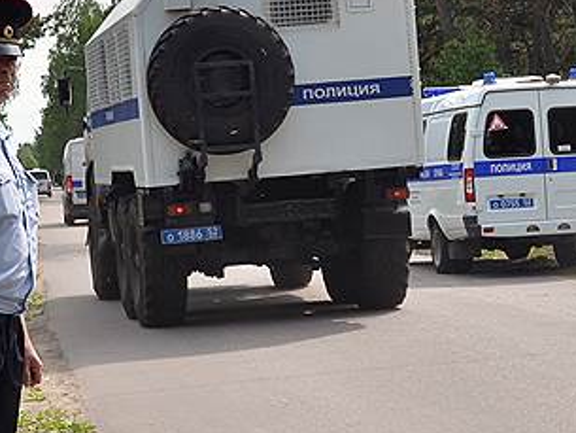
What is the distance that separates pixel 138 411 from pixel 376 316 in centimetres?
569

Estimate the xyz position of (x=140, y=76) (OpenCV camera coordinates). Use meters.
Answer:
(-1.36, -1.29, 16.36)

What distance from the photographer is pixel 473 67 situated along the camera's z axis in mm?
45305

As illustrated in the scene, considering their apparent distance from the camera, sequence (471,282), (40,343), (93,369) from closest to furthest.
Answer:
(93,369) < (40,343) < (471,282)

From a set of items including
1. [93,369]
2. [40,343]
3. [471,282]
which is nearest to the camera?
[93,369]

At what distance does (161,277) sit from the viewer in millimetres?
16863

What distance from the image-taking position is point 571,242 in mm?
23169

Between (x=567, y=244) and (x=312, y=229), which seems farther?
(x=567, y=244)

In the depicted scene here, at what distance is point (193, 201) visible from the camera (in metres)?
16.6

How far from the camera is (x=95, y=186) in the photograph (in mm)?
21241

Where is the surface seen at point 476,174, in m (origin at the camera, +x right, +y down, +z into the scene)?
(2.35, -0.52, 22.05)

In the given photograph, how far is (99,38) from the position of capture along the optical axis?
64.2 feet

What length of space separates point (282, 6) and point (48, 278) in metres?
11.1

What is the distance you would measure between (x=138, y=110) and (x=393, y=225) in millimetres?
2678

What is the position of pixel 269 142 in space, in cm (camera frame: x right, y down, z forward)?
(-18, -69, 1662)

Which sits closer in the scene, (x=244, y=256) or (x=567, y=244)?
(x=244, y=256)

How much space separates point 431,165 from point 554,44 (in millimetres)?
25518

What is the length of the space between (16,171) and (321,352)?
29.2 ft

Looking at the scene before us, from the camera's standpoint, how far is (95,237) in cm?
2151

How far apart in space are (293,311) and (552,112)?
542 centimetres

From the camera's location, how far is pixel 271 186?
17.0 metres

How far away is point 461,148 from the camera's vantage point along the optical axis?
22542 millimetres

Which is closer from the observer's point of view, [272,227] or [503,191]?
[272,227]
